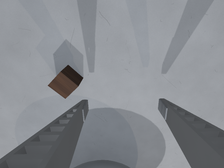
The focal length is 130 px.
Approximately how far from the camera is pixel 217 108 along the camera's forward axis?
17.8 cm

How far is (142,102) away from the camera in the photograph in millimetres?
178

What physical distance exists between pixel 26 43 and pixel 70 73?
5.9 centimetres

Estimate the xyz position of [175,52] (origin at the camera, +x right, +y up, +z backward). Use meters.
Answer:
(0.074, 0.036, -0.147)

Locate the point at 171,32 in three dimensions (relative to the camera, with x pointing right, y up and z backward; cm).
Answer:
(6.5, 5.6, -13.8)

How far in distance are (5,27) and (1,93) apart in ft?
0.289

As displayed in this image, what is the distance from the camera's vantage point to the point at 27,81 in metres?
0.170

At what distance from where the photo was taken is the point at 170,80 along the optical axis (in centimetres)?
16.2

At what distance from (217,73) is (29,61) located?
0.231 meters

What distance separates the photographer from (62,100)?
0.181 metres

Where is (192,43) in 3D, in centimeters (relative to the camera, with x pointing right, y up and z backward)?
(9.1, 4.6, -14.1)

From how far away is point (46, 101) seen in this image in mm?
183

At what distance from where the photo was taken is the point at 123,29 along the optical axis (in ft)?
0.454

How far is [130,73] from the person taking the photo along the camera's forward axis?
0.525 feet

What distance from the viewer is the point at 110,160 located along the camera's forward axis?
23.5 cm
